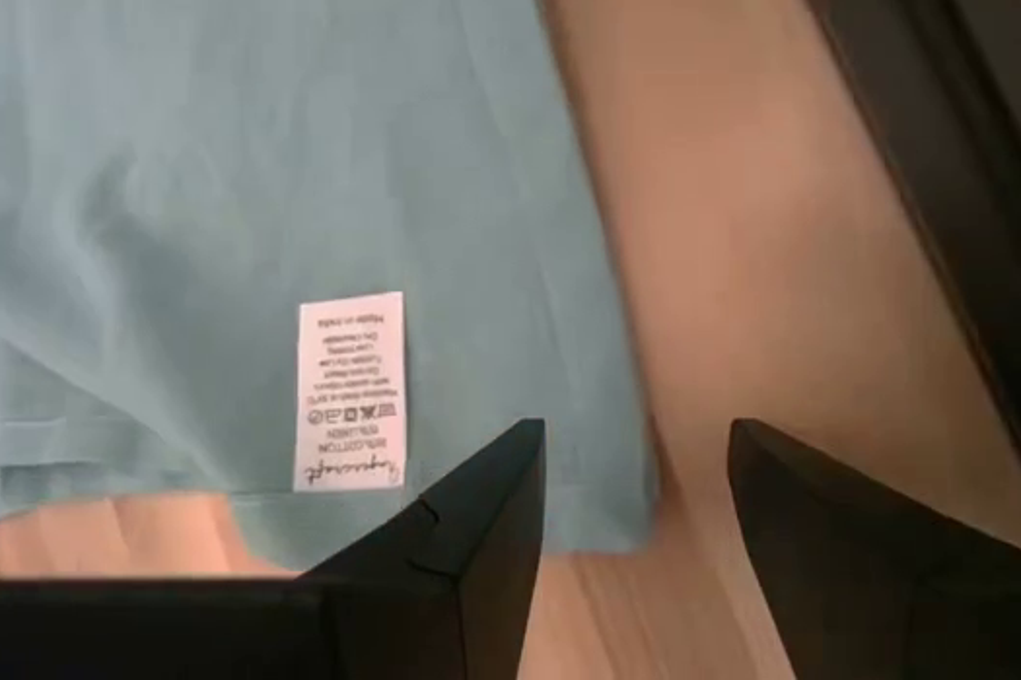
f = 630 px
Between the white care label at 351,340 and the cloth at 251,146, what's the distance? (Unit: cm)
~5.8 centimeters.

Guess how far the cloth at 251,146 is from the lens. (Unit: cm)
~15.7 centimeters.

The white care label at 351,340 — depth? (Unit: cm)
~14.5 centimeters.

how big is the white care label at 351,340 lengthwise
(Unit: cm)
~4.4 centimeters.

